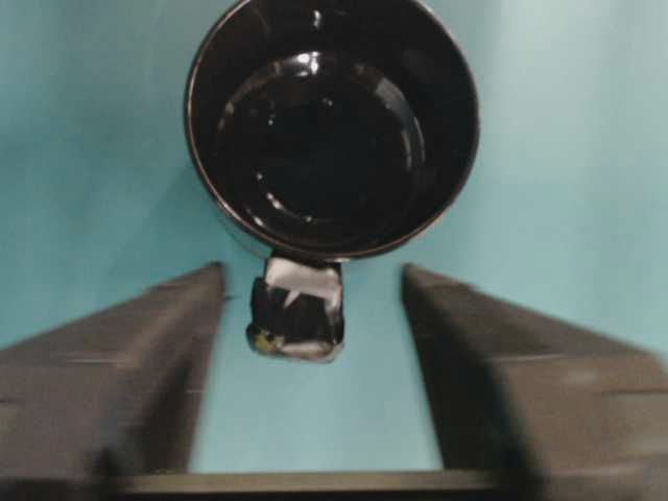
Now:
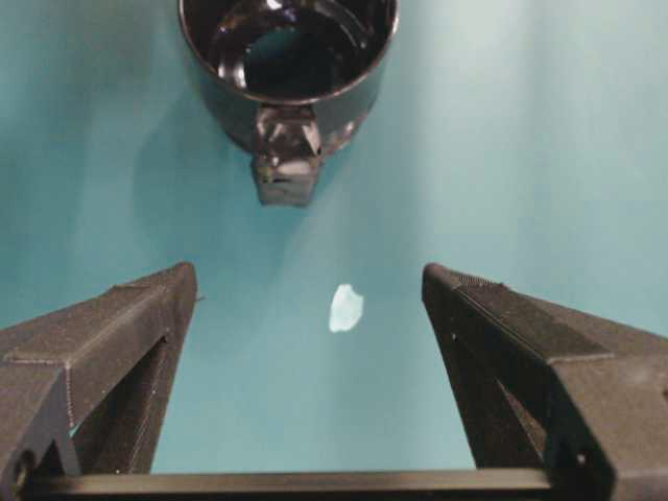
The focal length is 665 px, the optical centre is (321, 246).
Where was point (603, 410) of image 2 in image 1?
on the gripper
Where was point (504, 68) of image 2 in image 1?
out of view
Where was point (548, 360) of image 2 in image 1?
on the gripper
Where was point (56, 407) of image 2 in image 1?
on the gripper
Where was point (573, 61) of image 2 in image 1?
out of view
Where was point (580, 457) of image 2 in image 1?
on the gripper
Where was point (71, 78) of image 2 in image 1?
out of view
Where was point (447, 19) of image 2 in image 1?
out of view
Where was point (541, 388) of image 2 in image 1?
on the gripper
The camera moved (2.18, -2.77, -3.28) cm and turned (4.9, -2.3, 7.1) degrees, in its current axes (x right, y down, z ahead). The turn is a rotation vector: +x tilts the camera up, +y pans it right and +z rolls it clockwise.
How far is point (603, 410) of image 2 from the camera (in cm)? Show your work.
Same point in image 1: it moves with the camera, so can't triangulate
Depth by eye ~ 9.0 cm
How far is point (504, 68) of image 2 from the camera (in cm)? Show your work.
Same point in image 1: out of view, so can't triangulate
Depth by eye ~ 28.4 cm
